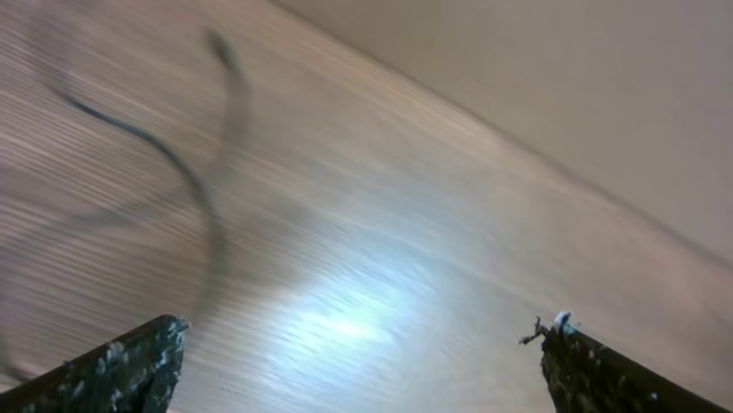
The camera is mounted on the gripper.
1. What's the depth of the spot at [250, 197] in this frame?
about 35.0 centimeters
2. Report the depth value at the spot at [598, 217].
about 45.5 centimeters
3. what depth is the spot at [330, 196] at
about 37.0 centimeters
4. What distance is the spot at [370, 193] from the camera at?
about 38.2 centimeters
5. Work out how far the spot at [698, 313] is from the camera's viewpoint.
about 47.3 centimeters
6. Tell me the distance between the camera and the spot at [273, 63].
about 37.7 centimeters
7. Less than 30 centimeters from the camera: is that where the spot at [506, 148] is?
no
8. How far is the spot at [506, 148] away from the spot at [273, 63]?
about 27.6 centimeters
